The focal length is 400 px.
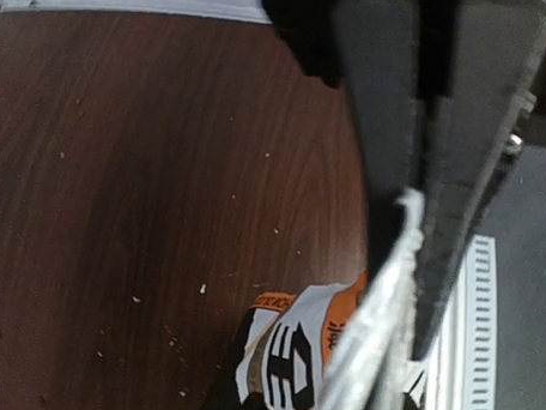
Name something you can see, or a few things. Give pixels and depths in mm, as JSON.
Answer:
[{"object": "bag", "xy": [290, 384], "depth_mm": 157}]

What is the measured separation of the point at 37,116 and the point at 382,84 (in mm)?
503

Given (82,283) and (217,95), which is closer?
(82,283)

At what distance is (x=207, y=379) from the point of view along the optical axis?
0.353m

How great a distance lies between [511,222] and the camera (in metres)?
0.424

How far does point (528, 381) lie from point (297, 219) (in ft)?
1.037

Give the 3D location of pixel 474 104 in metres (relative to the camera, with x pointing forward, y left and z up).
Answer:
(0.070, -0.039, 0.020)

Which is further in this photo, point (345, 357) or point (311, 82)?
point (311, 82)

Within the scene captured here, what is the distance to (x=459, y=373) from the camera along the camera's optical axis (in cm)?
35.7

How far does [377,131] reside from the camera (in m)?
0.080

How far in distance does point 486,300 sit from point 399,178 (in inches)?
15.24

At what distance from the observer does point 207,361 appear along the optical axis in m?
0.358

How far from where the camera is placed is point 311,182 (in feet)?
1.424

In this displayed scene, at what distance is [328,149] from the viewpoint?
45.2 centimetres

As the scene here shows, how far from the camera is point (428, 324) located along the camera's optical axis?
0.076m

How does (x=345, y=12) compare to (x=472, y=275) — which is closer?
(x=345, y=12)

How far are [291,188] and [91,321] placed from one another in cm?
25.0

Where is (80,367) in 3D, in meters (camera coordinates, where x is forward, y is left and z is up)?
(0.347, 0.193, -0.157)
